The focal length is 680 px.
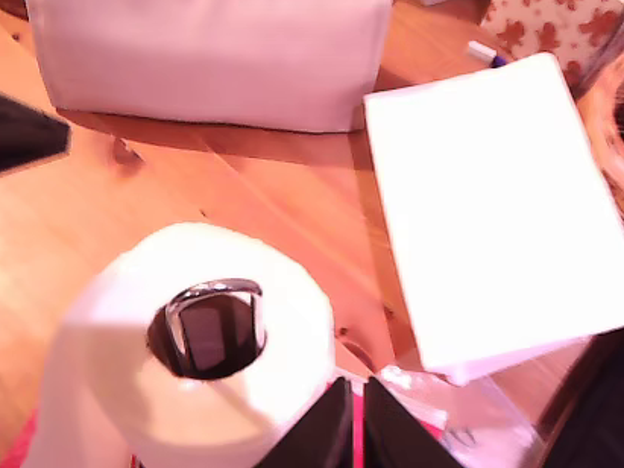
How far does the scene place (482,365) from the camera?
46.4cm

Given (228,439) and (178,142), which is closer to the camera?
(228,439)

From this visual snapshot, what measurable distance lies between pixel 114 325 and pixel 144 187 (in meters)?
0.304

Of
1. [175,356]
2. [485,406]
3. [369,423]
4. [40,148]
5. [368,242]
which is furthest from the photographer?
[368,242]

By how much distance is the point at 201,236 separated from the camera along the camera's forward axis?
295 millimetres

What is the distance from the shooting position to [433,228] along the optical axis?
483 mm

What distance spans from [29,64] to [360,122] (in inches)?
11.49

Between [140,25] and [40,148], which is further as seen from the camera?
[140,25]

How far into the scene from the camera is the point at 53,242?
53.2cm

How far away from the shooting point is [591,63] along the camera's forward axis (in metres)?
0.587

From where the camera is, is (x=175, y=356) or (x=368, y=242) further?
(x=368, y=242)

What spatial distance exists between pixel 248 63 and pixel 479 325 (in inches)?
10.29

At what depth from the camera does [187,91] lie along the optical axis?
1.840 ft

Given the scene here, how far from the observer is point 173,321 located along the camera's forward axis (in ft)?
0.849

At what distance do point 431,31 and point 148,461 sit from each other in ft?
1.690

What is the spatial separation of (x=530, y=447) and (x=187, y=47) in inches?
15.19

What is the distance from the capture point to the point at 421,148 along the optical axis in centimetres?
51.2

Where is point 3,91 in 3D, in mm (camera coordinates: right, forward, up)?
(-259, 600, 119)

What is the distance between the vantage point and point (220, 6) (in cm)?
51.3

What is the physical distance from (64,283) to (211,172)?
144 millimetres

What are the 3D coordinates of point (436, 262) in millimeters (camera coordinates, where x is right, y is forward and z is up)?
(87, 473, -20)

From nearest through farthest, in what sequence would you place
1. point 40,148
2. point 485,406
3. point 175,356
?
point 40,148
point 175,356
point 485,406

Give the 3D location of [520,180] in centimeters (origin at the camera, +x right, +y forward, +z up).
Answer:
(14.7, 48.0, 3.8)
